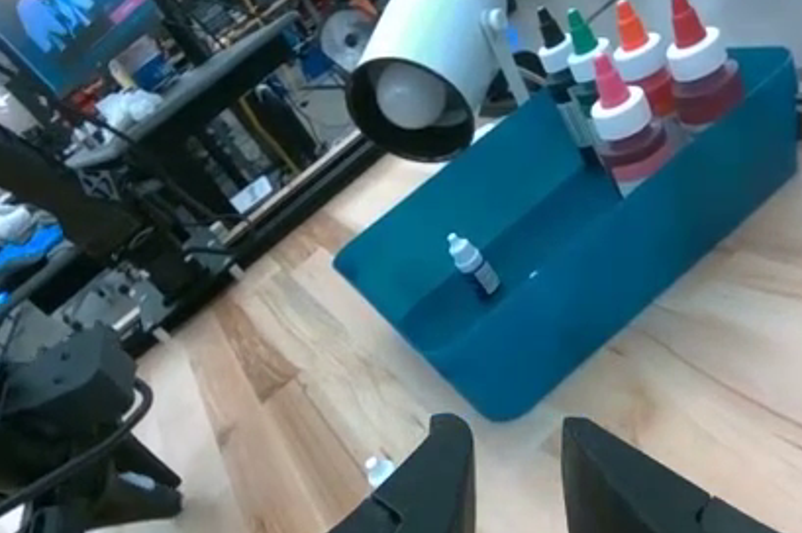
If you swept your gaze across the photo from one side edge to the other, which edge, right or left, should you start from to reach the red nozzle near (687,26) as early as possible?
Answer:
right
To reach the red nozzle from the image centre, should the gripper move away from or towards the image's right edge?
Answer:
towards
